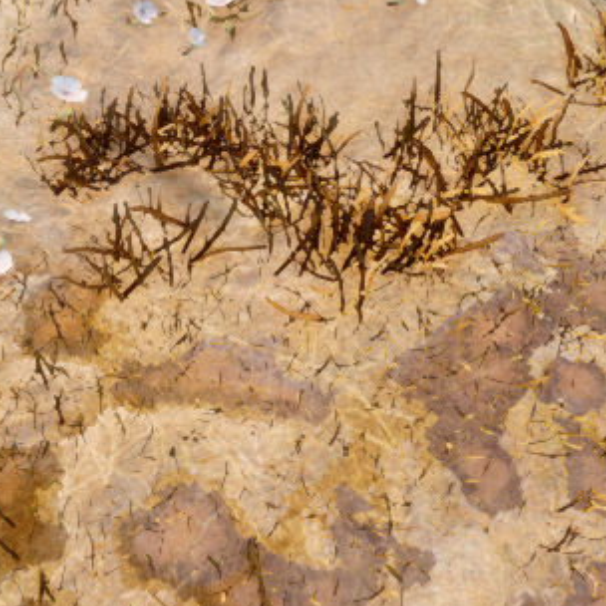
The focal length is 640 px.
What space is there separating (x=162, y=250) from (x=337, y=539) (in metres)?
1.78

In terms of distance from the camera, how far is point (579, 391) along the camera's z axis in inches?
126

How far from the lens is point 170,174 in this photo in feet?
13.6

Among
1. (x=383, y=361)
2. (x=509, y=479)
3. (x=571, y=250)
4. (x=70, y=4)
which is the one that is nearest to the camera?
(x=509, y=479)

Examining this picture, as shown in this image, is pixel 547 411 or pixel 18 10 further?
pixel 18 10

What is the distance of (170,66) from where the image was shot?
4.74 metres

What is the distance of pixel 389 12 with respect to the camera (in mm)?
4911

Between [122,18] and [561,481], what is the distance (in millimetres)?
4207

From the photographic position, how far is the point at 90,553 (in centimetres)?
277

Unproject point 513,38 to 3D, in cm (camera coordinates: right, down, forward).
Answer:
(159, -201, 470)

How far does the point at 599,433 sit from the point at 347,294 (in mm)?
1260

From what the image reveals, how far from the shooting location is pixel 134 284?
131 inches

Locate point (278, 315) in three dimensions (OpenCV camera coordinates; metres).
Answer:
(-0.14, 0.04, 3.42)

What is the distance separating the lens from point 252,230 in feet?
12.4

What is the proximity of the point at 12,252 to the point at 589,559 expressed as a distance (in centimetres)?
320

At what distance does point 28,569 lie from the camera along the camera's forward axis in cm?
277

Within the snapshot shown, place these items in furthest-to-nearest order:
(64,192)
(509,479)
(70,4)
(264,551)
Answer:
(70,4) > (64,192) > (509,479) > (264,551)

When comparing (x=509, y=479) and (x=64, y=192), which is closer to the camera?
(x=509, y=479)

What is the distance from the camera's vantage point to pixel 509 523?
289cm

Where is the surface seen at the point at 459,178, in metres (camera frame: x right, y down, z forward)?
(0.86, -0.71, 3.57)

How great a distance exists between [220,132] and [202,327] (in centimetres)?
132

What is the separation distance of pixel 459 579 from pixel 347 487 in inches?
20.2
